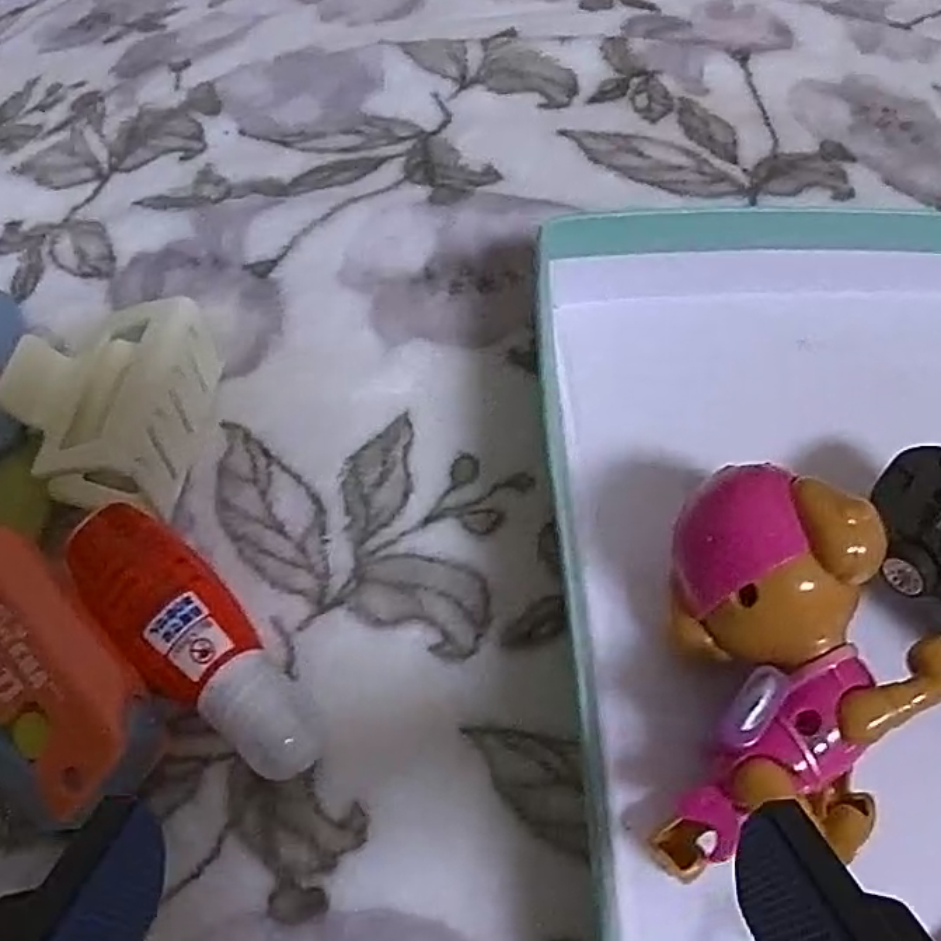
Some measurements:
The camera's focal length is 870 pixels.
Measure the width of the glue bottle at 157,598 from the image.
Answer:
2.7 centimetres
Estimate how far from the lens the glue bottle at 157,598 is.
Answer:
17.9 centimetres
